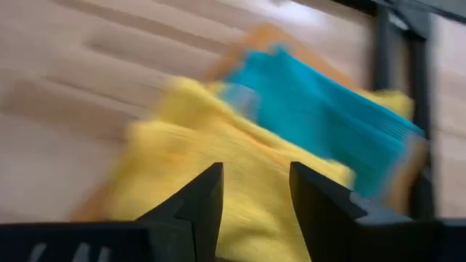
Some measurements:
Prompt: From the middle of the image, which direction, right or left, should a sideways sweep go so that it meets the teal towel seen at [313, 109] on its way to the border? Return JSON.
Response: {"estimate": "right"}

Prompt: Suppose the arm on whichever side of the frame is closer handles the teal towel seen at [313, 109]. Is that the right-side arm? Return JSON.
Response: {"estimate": "yes"}

